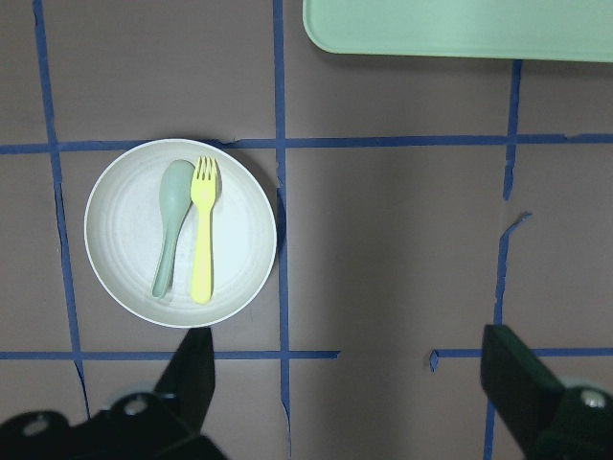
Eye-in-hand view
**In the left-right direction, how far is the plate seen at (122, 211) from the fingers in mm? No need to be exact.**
227 left

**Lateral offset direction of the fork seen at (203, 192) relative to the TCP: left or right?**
left

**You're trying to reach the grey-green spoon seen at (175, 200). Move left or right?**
left

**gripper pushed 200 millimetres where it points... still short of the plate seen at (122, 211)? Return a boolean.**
True

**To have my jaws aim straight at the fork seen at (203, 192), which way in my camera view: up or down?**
up

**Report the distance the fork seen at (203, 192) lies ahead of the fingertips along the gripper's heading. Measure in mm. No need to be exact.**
308

